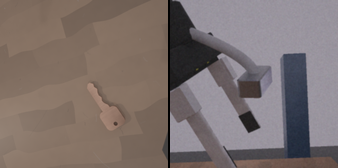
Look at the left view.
viewer distance to the key at column 107, row 111 (cm):
14.8
spatial distance the key at column 107, row 111 to the spot at column 93, row 60 (cm):
5.3
the spot at column 93, row 60 depth from viewpoint (cm):
15.3
estimated 3D distance, the spot at column 149, row 24 to the spot at column 55, row 157 (cm):
17.0
the spot at column 48, row 154 distance from lens (cm):
17.7
sensor-to-spot at column 110, row 166 distance (cm):
15.3
true distance the spot at column 33, row 18 to the spot at column 48, row 154 (cm):
15.9
line length the spot at column 98, row 40 to the spot at column 110, row 166 (cm):
12.8
